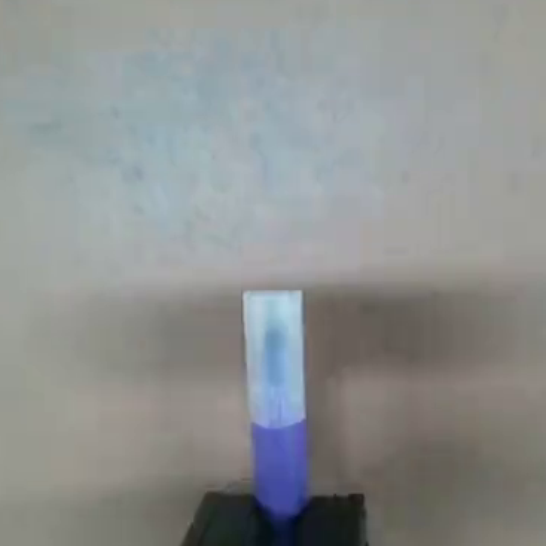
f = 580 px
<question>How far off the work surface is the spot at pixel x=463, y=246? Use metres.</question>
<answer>Its height is 0.000 m.</answer>
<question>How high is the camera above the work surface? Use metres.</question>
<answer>It's 0.187 m up.</answer>
